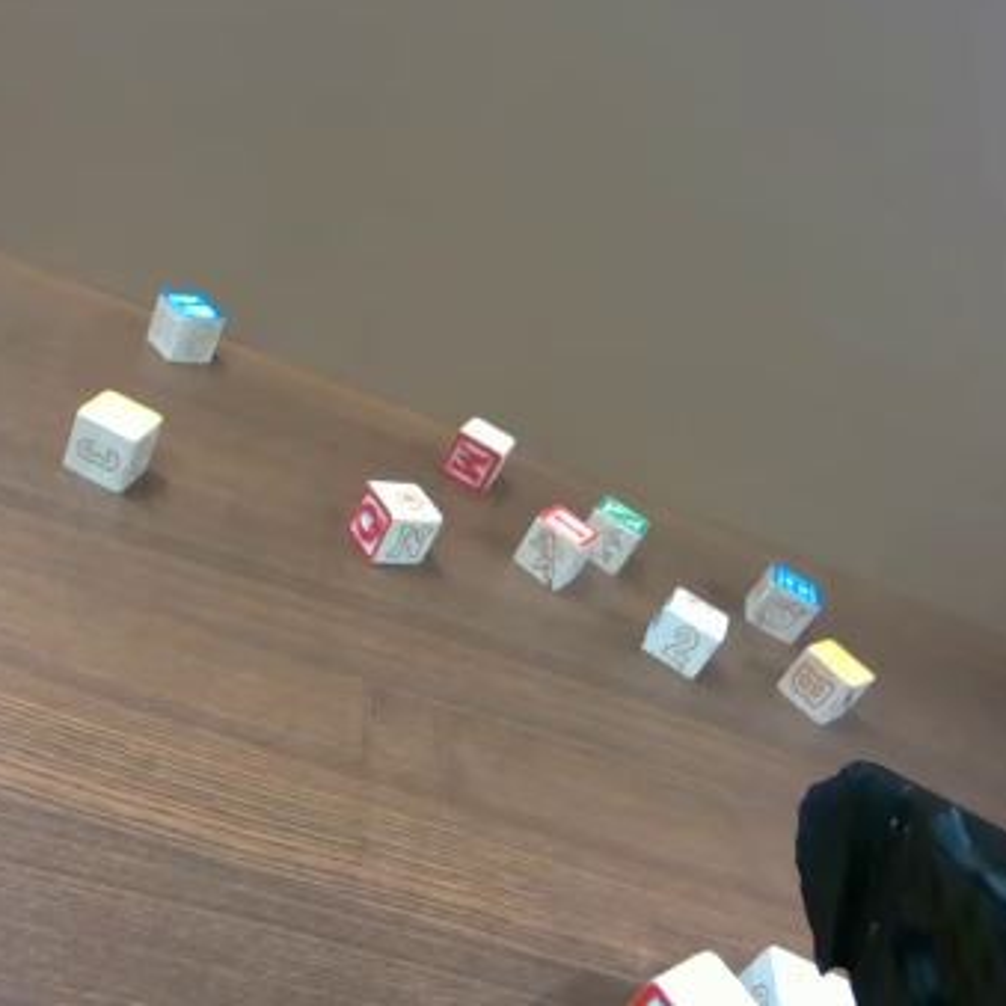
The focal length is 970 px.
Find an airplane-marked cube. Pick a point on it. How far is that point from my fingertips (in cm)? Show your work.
Where the fingertips would meet: at (354, 815), depth ~ 9.5 cm
Airplane-marked cube: at (114, 428), depth ~ 42.2 cm
Forward = object depth - fingertip depth = 42.2 - 9.5 = 32.7 cm
Right of the fingertips ~ -10.8 cm
Down from the fingertips ~ -5.4 cm
Distance = sqrt(forward**2 + right**2 + down**2) = sqrt(32.7**2 + (-10.8)**2 + (-5.4)**2) = 34.9 cm
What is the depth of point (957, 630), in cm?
70.4
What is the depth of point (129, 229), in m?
0.594
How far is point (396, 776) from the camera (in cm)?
35.5
